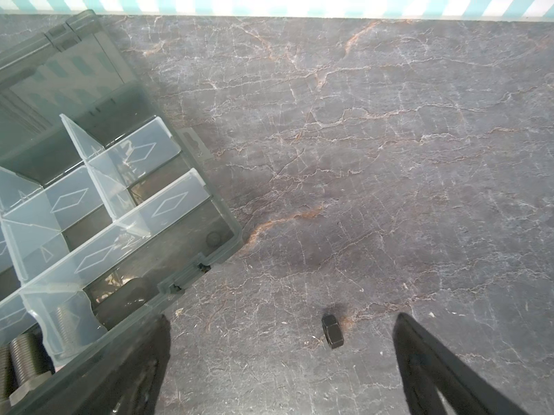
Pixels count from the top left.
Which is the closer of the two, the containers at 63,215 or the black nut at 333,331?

the black nut

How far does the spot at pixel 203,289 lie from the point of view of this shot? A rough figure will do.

22 centimetres

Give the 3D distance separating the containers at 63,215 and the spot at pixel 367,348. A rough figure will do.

31 centimetres

